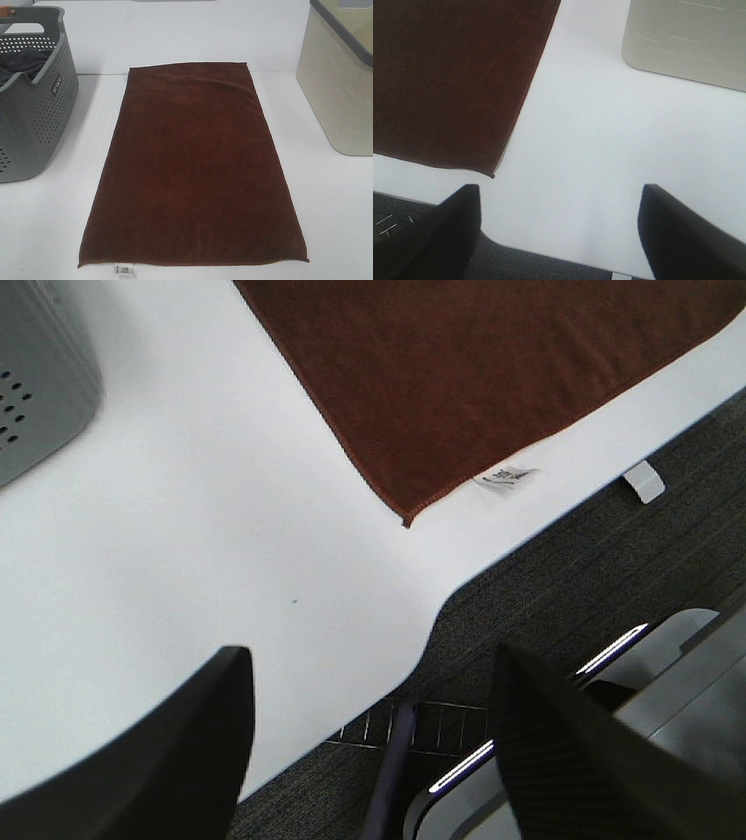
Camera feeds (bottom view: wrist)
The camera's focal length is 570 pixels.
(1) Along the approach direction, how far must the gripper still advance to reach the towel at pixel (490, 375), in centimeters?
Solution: Approx. 28.6 centimeters.
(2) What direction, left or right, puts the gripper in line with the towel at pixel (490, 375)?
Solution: The answer is right.
